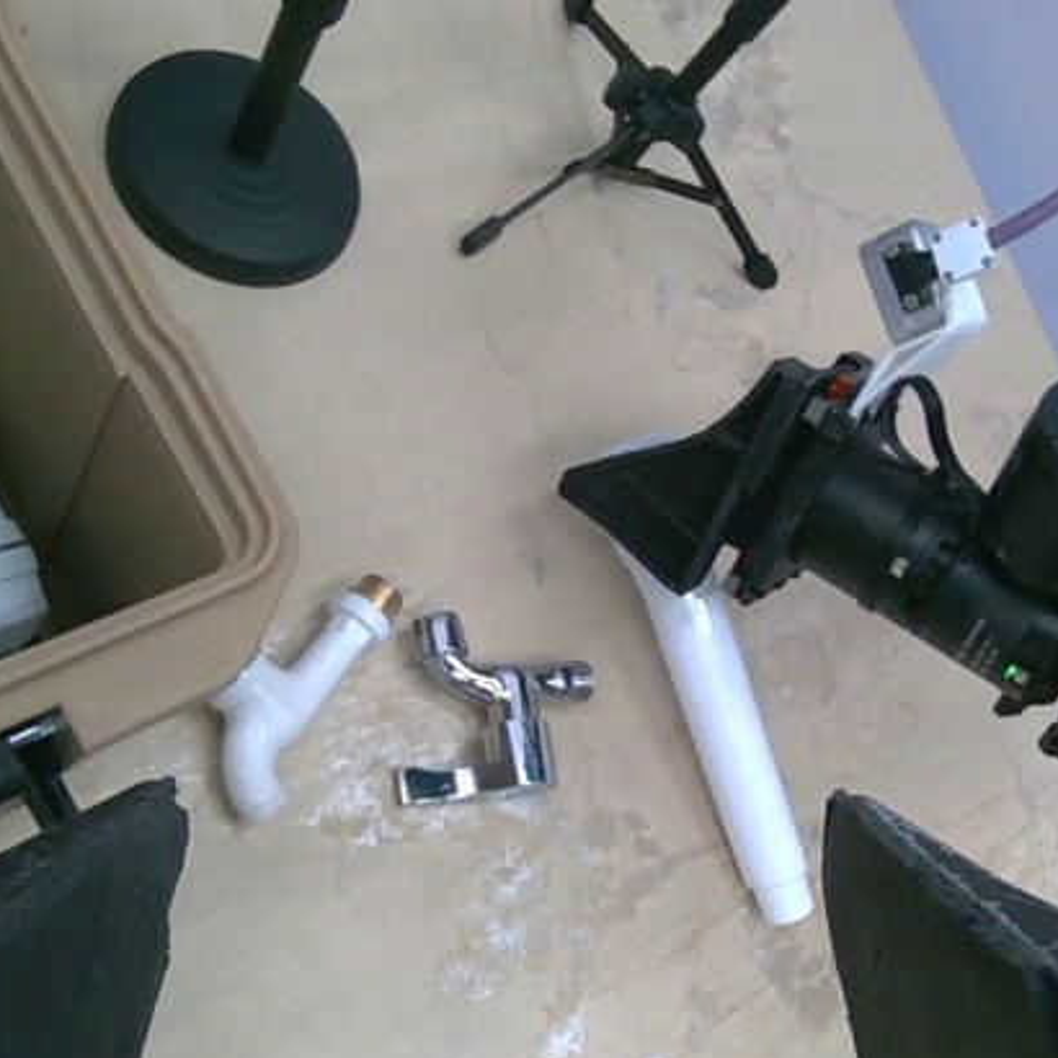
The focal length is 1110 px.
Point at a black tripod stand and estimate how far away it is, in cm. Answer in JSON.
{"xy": [648, 96], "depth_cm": 54.8}
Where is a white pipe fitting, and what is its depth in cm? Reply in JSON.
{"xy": [269, 703], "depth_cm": 41.8}
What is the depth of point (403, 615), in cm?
48.1
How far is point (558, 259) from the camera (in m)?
0.576
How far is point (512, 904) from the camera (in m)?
0.472
